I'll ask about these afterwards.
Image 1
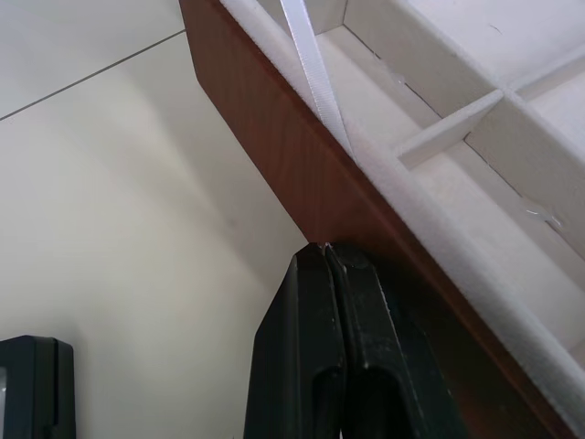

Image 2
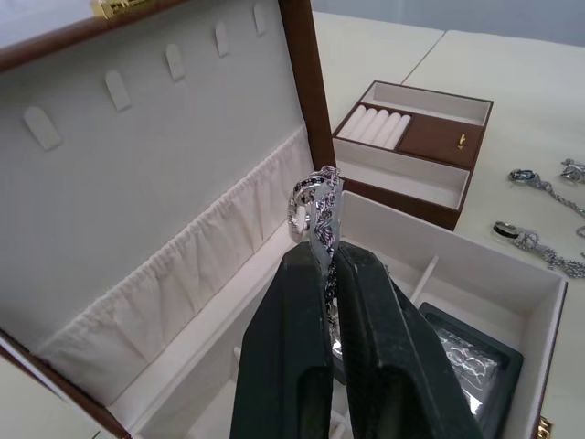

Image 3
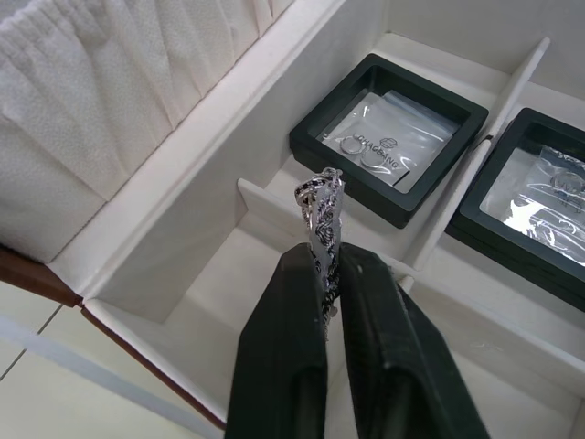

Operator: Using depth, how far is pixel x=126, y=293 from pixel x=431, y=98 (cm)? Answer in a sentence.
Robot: The actual distance between pixel x=126, y=293 and pixel x=431, y=98 is close to 17.0 cm.
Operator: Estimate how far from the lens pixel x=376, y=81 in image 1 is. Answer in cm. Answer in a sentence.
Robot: Seen from the camera, pixel x=376, y=81 in image 1 lies at a depth of 16.2 cm.
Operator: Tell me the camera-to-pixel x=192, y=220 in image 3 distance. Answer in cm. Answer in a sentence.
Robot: The distance between the lens and pixel x=192, y=220 in image 3 is 14.6 cm.
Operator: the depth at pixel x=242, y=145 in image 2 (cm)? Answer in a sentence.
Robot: In camera coordinates, pixel x=242, y=145 in image 2 has a depth of 22.9 cm.
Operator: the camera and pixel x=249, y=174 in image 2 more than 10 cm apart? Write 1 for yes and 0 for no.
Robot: 1
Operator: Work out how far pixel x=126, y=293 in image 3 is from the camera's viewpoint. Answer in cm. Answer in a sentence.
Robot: Seen from the camera, pixel x=126, y=293 in image 3 lies at a depth of 13.1 cm.
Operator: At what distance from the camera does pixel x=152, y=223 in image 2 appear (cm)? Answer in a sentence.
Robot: The estimated depth of pixel x=152, y=223 in image 2 from the camera is 19.0 cm.
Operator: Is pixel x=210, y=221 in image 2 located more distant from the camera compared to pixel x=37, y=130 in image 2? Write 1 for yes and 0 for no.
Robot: 1
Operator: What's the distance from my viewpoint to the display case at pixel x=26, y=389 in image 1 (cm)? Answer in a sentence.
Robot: The depth of the display case at pixel x=26, y=389 in image 1 is 9.5 cm.
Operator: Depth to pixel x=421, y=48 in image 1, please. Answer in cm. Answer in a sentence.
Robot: Pixel x=421, y=48 in image 1 sits 14.3 cm from the camera.
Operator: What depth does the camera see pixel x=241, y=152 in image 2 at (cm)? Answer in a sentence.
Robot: In camera coordinates, pixel x=241, y=152 in image 2 has a depth of 22.9 cm.
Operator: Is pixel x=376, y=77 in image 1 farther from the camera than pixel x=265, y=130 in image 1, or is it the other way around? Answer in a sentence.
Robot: Of pixel x=376, y=77 in image 1 and pixel x=265, y=130 in image 1, the more distant from the viewpoint is pixel x=376, y=77 in image 1.
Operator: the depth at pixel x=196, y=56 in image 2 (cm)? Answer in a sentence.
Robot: Seen from the camera, pixel x=196, y=56 in image 2 lies at a depth of 18.4 cm.
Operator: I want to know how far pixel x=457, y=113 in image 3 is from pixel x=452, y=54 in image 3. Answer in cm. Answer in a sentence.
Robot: The Euclidean distance from pixel x=457, y=113 in image 3 to pixel x=452, y=54 in image 3 measures 5.3 cm.
